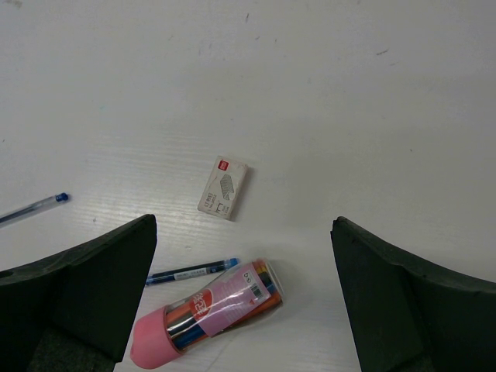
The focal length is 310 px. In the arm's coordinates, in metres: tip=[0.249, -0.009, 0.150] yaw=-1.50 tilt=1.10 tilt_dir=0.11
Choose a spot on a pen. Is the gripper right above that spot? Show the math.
Pen: pixel (187, 273)
Where the gripper would land: (262, 237)
Offset right in the picture ≈ -0.067 m
Offset up in the picture ≈ -0.031 m
Picture right, in the arm's axes = (cos(yaw), sin(yaw)) = (cos(-1.50), sin(-1.50)) = (0.071, -0.997)
Picture up, in the arm's axes = (-sin(yaw), cos(yaw)) = (0.997, 0.071)
Move = offset right × picture right + offset up × picture up = -0.067 × (0.071, -0.997) + (-0.031) × (0.997, 0.071) = (-0.036, 0.065) m
Target = tip + move = (0.249, -0.009) + (-0.036, 0.065) = (0.213, 0.056) m
Length of the move = √((-0.036)² + 0.065²) = 0.074 m
Lined up (within 0.02 m)? 0.074 ≥ 0.02, so no
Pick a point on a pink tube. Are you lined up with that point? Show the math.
Pink tube: pixel (205, 314)
Where the gripper would land: (262, 237)
Offset right in the picture ≈ -0.041 m
Offset up in the picture ≈ -0.060 m
Picture right, in the arm's axes = (cos(yaw), sin(yaw)) = (cos(-1.50), sin(-1.50)) = (0.071, -0.997)
Picture up, in the arm's axes = (-sin(yaw), cos(yaw)) = (0.997, 0.071)
Move = offset right × picture right + offset up × picture up = -0.041 × (0.071, -0.997) + (-0.060) × (0.997, 0.071) = (-0.063, 0.037) m
Target = tip + move = (0.249, -0.009) + (-0.063, 0.037) = (0.186, 0.028) m
Length of the move = √((-0.063)² + 0.037²) = 0.073 m
Lined up (within 0.02 m)? 0.073 ≥ 0.02, so no
